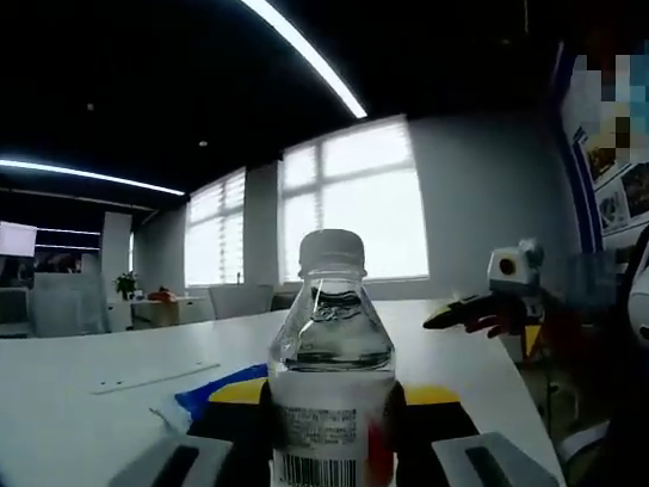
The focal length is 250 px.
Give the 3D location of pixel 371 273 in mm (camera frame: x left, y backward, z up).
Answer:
(-491, -2601, -316)

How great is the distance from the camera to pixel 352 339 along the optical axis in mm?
90

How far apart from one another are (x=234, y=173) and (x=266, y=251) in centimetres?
158.0

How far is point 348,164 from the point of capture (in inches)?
112.19

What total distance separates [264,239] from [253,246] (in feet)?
0.747

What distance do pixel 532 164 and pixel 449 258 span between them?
51.91 inches

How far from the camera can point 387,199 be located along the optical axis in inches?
101.35

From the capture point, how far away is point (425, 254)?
7.593ft

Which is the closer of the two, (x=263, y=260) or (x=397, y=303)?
(x=397, y=303)

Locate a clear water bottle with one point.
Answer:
(333, 344)

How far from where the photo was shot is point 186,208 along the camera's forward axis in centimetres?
454.3

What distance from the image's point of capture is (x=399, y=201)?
2.502 metres

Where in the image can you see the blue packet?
[226, 381]

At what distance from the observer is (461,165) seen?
215.5 cm

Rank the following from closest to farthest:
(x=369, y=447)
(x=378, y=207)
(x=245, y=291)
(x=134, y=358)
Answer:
(x=369, y=447), (x=134, y=358), (x=245, y=291), (x=378, y=207)

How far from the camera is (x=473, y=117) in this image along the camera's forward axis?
2.077 meters

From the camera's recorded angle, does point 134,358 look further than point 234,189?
No

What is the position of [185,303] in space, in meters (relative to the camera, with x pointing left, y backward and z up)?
(1.950, -3.074, -0.794)

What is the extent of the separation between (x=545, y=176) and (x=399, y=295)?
1.958 metres
